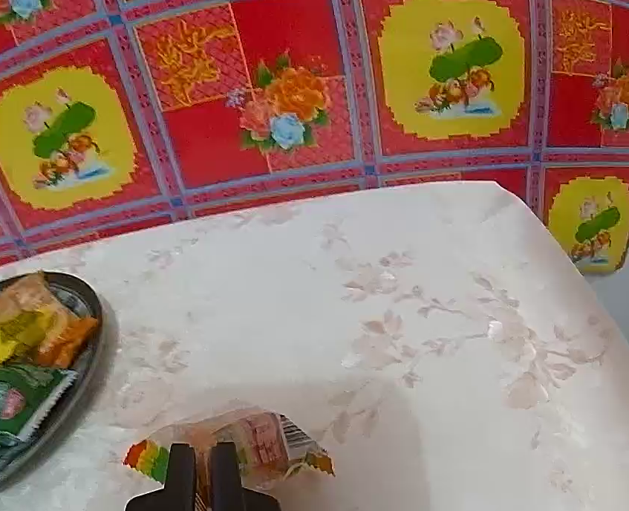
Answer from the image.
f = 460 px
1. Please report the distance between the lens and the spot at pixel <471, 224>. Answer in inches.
Around 10.5 inches.
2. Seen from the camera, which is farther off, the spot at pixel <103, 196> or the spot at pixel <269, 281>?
the spot at pixel <103, 196>
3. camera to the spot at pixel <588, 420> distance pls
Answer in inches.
Roughly 5.8 inches.
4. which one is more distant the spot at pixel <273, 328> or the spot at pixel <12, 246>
The spot at pixel <12, 246>, I'd say.
